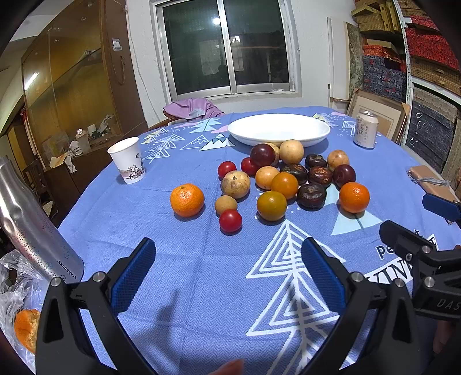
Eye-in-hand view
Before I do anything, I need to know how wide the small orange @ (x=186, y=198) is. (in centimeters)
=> 4.6 cm.
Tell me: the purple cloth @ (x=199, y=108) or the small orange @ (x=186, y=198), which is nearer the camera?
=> The small orange.
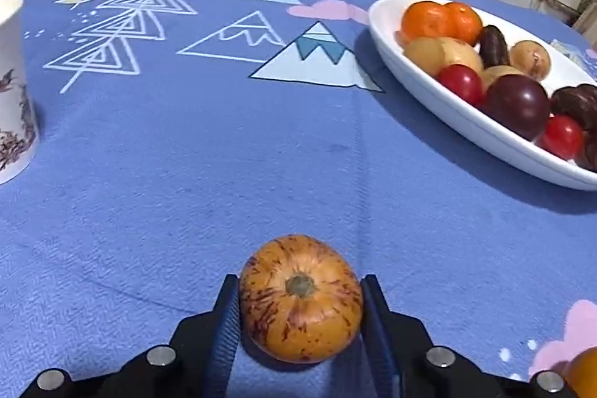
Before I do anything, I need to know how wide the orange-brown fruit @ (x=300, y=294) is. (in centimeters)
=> 3.6 cm.
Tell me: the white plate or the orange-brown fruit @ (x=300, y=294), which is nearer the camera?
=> The orange-brown fruit.
